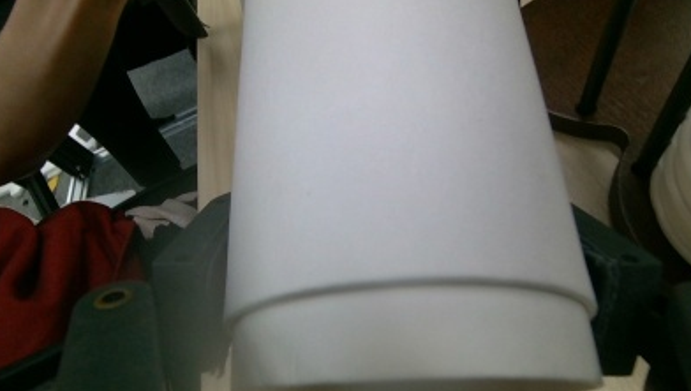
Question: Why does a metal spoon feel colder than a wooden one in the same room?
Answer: Metal carries heat away from your hand faster than wood does.

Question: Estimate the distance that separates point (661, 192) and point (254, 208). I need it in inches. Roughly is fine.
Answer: 6 inches

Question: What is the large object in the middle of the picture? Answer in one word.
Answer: Cup

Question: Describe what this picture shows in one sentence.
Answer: A close-up of what looks like white stacked cups between the dark jaws of a gripper, with red fabric on the left and part of a person's arm at the upper left.

